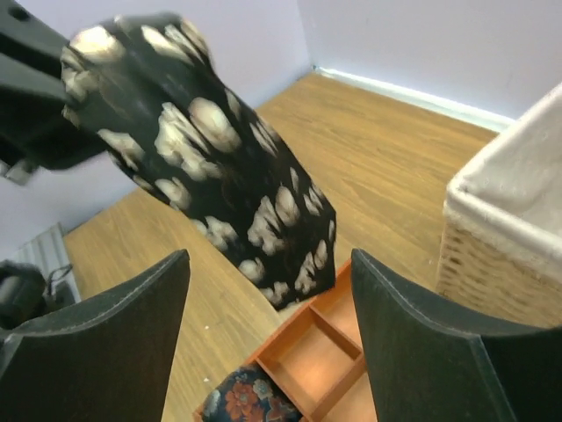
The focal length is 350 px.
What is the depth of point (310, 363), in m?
0.407
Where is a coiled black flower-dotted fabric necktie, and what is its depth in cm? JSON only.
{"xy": [145, 88], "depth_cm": 13.1}
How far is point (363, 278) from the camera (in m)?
0.128
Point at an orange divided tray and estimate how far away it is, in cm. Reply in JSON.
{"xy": [313, 356], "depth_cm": 41.1}
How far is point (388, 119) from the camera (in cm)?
67.5
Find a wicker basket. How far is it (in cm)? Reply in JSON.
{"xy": [500, 261], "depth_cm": 30.0}
